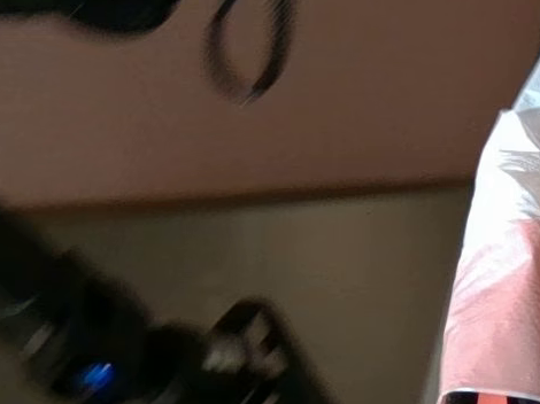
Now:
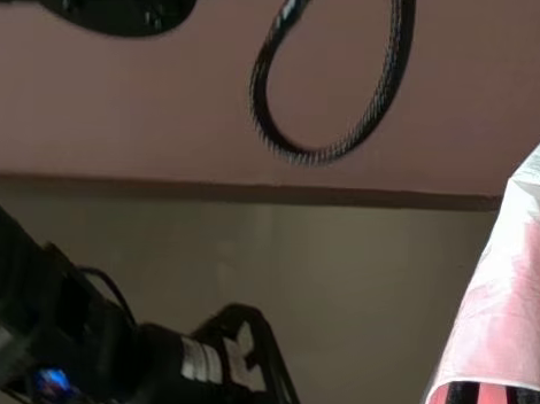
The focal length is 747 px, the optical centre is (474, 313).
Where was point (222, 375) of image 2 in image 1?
[244, 361]
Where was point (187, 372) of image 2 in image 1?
[212, 363]
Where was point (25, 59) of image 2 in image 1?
[17, 99]
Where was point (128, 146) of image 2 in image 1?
[120, 169]
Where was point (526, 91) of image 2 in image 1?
[476, 69]
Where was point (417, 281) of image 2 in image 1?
[402, 267]
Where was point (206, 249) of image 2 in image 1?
[202, 262]
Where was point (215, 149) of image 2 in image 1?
[199, 161]
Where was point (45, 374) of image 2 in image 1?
[85, 375]
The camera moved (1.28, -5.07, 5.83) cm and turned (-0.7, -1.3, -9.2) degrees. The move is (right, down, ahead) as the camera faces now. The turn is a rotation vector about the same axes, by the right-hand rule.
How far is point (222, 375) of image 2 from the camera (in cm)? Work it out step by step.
Same point in image 1: (244, 361)
Lens distortion: small
With the camera's turn undone = (244, 361) rotated by (0.7, 1.3, 9.2) degrees = (259, 316)
Disparity in y = 316 - 375 = -59 px
Pixels from centre = 316 - 313 = 3 px
Depth = (focal length * move down - pixels from centre * move ahead) / disparity = (747 * (-5.07) - 3 * 5.83) / (-59) = (-3787.29 - 17.49) / (-59) = -3804.78 / (-59) = 64.5 cm
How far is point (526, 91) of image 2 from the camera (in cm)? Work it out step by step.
Same point in image 1: (476, 69)
Lens distortion: small
With the camera's turn undone = (476, 69) rotated by (0.7, 1.3, 9.2) degrees = (533, 64)
Disparity in y = 64 - 91 = -27 px
Pixels from centre = 64 - 313 = -249 px
Depth = (focal length * move down - pixels from centre * move ahead) / disparity = (747 * (-5.07) - (-249) * 5.83) / (-27) = (-3787.29 - (-1451.67)) / (-27) = -2335.62 / (-27) = 86.5 cm
